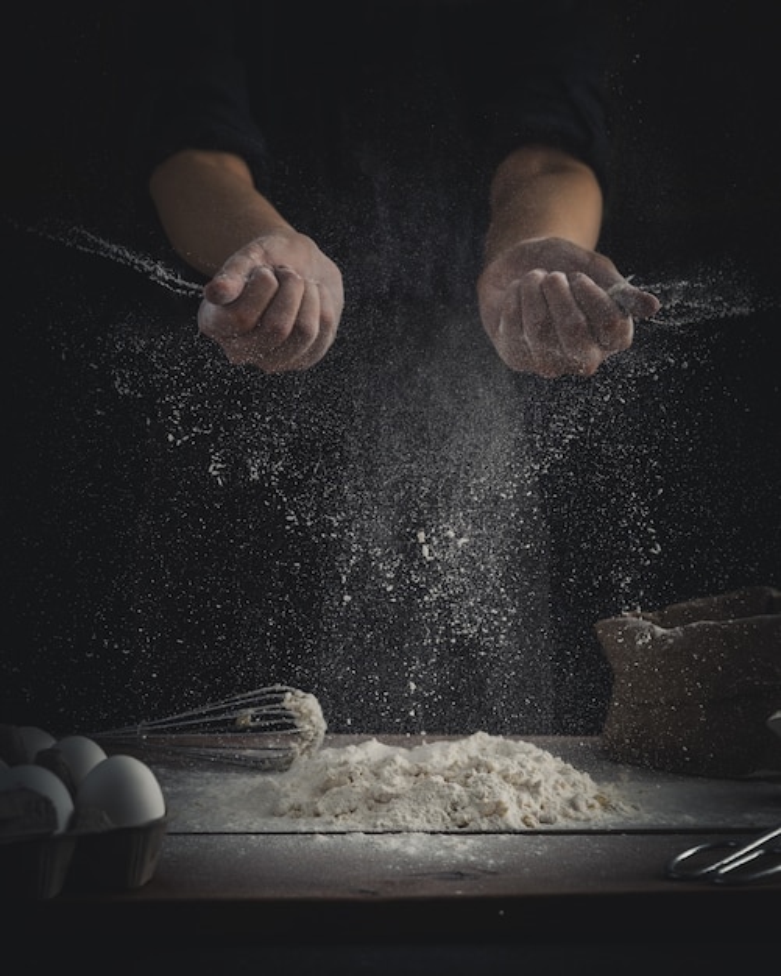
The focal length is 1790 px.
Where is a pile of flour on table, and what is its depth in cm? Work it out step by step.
Pixel: (440, 788)
Endpoints: (278, 785), (624, 806)
Apparent span = sqrt((624 - 278)^2 + (806 - 785)^2) = 347 px
Physical span: about 21.1 cm
Depth = focal length * physical span / apparent span = 1790 * 21.1 / 347 = 108.8 cm
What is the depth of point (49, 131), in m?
1.281
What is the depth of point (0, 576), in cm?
127.2
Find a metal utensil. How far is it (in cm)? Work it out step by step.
Pixel: (231, 732)
Endpoints: (97, 741), (325, 722)
Apparent span = sqrt((325 - 97)^2 + (741 - 722)^2) = 229 px
Physical span: about 16.3 cm
Depth = focal length * physical span / apparent span = 1790 * 16.3 / 229 = 127.4 cm
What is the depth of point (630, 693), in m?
1.229
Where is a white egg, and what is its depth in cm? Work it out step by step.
Pixel: (122, 791)
Endpoints: (81, 781), (164, 803)
Apparent span = sqrt((164 - 81)^2 + (803 - 781)^2) = 86 px
Physical span: about 4.6 cm
Depth = focal length * physical span / apparent span = 1790 * 4.6 / 86 = 95.7 cm
